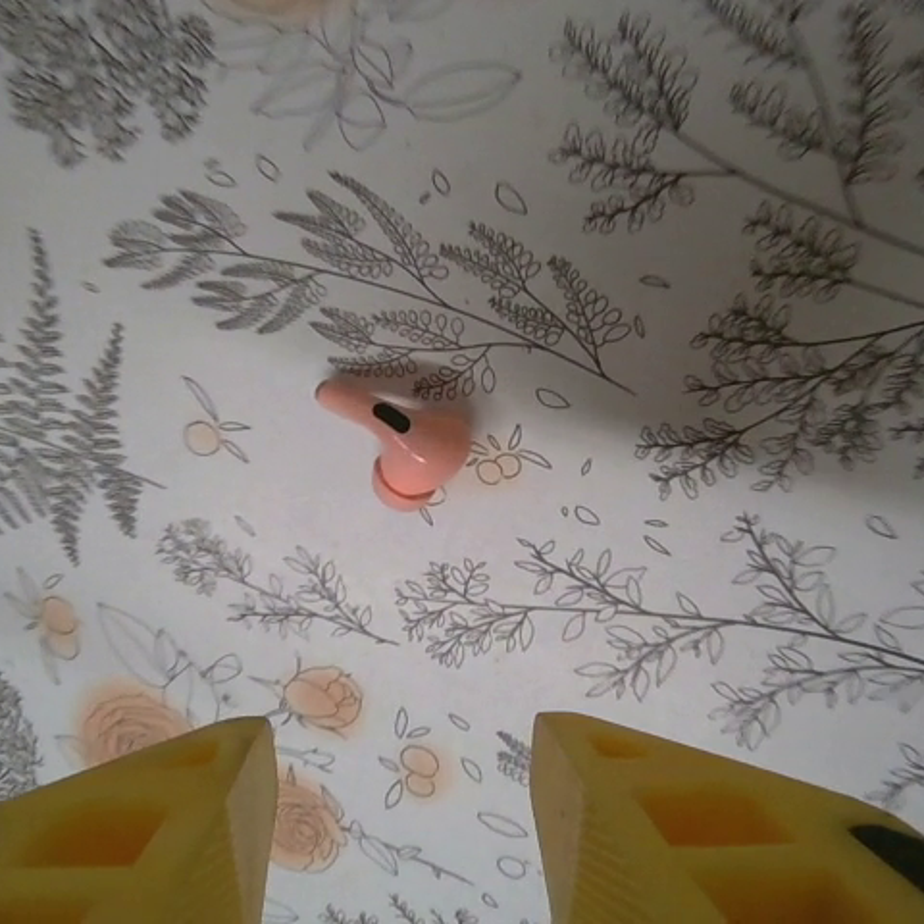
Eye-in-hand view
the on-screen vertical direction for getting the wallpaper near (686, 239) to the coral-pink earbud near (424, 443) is down
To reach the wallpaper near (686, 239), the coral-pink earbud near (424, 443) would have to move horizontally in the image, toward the right.
